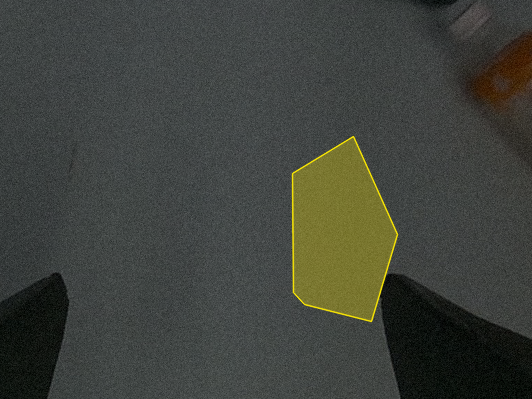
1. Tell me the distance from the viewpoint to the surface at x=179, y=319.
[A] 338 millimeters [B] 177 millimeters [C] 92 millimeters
[A] 338 millimeters
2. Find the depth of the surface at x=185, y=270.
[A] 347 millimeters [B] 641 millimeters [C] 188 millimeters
[A] 347 millimeters
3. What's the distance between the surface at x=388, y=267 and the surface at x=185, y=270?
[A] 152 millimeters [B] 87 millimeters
[A] 152 millimeters
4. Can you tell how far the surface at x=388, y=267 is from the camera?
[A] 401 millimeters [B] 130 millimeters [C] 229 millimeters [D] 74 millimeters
[A] 401 millimeters
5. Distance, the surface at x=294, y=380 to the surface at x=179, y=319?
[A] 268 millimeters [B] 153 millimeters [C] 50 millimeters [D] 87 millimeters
[D] 87 millimeters
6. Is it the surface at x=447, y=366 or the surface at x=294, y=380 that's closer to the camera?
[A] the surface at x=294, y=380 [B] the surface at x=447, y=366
[B] the surface at x=447, y=366
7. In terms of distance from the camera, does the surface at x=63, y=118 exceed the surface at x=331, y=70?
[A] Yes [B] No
[B] No
